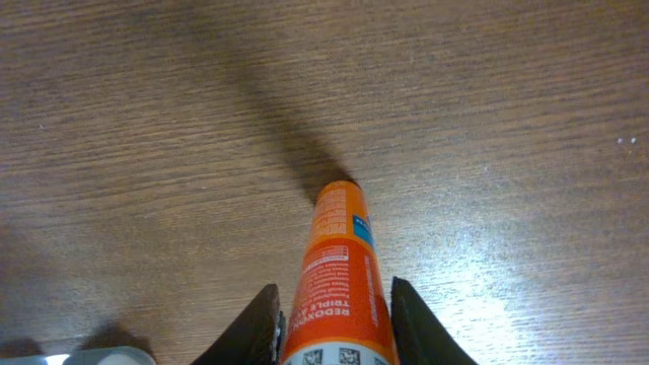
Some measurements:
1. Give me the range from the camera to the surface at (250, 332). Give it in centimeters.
6.6 cm
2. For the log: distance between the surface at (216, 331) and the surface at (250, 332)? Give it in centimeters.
17.1 cm
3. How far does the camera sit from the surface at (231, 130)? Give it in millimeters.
180 mm
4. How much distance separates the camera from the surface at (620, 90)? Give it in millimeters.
172 mm
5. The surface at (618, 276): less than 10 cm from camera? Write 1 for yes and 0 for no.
0
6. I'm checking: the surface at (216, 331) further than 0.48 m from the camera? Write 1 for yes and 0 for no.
0
